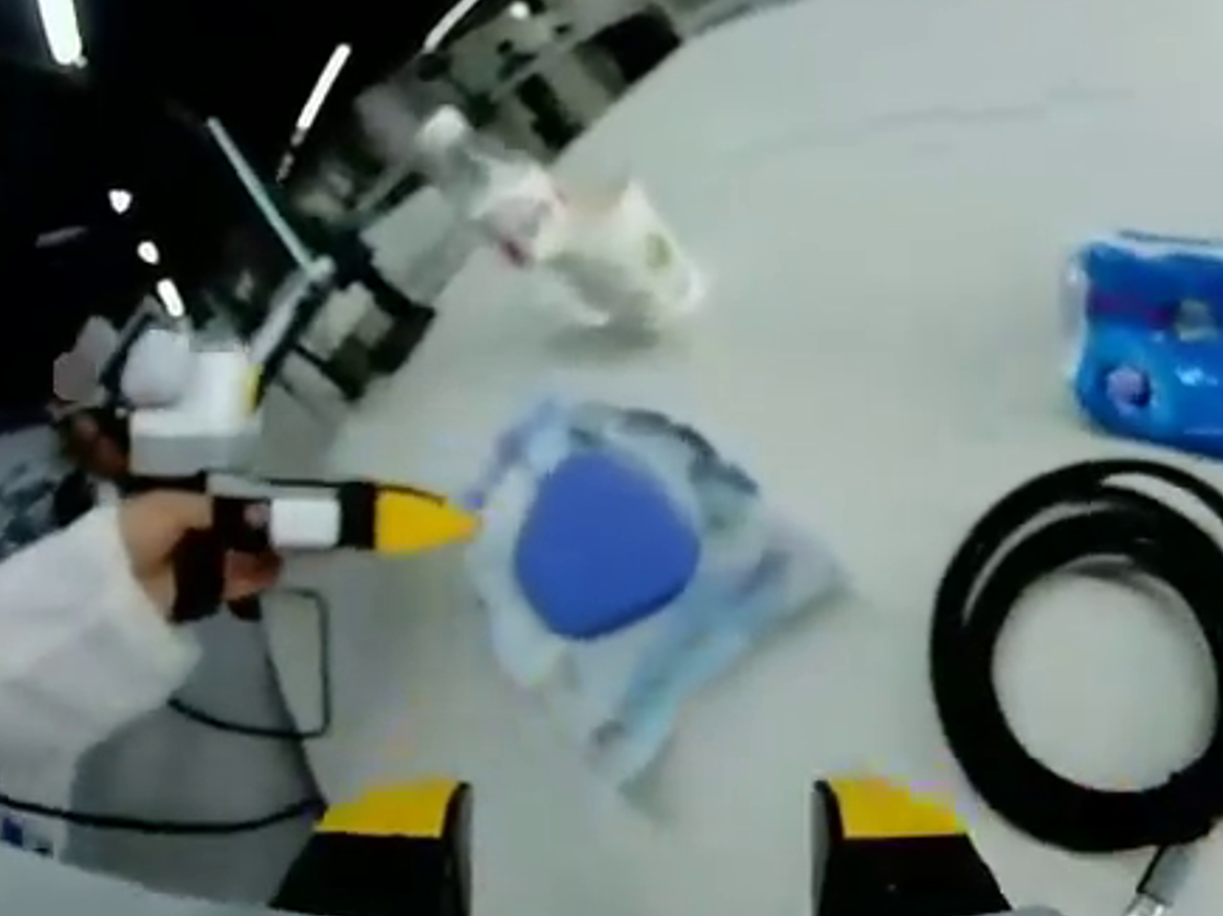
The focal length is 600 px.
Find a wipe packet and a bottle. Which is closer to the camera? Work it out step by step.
Wipe packet: at (615, 689), depth ≈ 21.5 cm
Bottle: at (491, 181), depth ≈ 30.0 cm
Comparison: 21.5 < 30.0
Closer: wipe packet
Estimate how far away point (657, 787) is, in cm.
18.6
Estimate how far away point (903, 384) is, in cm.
21.0
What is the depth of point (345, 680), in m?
0.35
